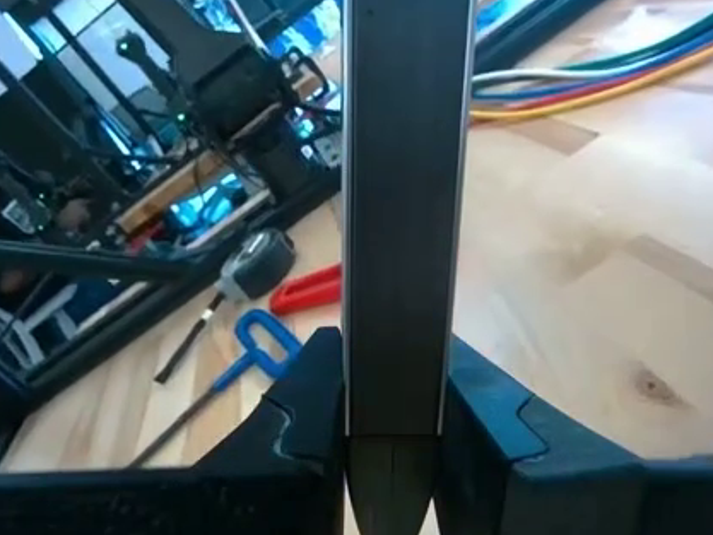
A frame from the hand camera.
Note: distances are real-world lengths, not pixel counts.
Going straight from the point at <561, 31> to the point at <361, 284> covers 50.9 centimeters.
Measured from the camera, the point at <315, 388> is 7.7 centimeters away.
Of the point at <286, 327> and the point at <250, 125>, the lower depth value goes to the point at <286, 327>.
In this image, the depth of the point at <380, 41> is roughly 6.2 centimeters.
